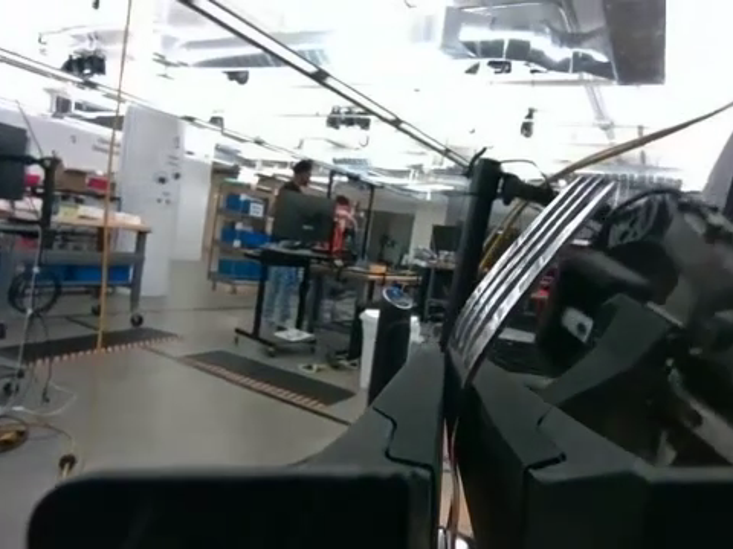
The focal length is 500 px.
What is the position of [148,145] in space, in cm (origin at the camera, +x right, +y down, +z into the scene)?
(-225.9, -134.4, 531.8)

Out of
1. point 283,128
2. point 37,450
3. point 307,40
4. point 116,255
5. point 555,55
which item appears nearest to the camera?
point 37,450

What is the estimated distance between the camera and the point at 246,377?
12.546 ft

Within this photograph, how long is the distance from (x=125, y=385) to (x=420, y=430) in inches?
145.14

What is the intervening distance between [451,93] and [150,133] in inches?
123.62

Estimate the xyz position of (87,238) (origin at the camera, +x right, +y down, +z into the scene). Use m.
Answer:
(-2.395, -0.307, 4.422)

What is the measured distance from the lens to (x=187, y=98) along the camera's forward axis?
5.52 m

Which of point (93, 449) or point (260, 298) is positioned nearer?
point (93, 449)

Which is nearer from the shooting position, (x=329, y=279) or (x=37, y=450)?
(x=37, y=450)

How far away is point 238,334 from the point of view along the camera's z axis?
194.68 inches

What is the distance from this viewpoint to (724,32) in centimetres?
309.7

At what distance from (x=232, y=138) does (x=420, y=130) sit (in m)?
2.12

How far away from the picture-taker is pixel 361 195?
572.8 cm

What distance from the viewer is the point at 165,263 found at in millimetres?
5535

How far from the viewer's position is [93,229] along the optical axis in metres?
4.36

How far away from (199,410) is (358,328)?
1.85 meters

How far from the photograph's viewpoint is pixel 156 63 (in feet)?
16.64
